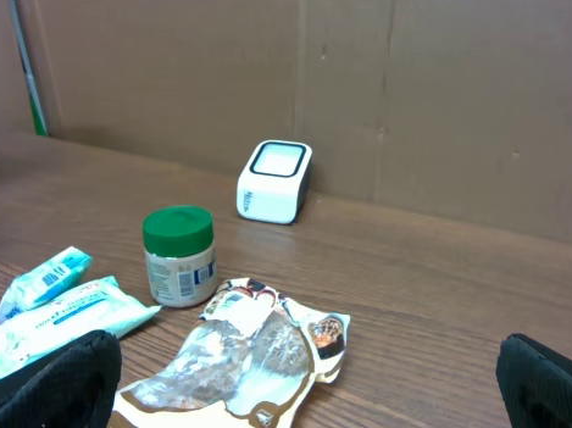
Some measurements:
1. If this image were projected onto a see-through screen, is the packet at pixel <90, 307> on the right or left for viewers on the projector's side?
left
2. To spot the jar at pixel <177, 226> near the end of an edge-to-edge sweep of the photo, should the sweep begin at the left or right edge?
right
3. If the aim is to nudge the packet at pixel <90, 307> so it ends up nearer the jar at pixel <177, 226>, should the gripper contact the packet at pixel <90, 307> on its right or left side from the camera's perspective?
left
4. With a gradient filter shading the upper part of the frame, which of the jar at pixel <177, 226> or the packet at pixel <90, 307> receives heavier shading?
the jar
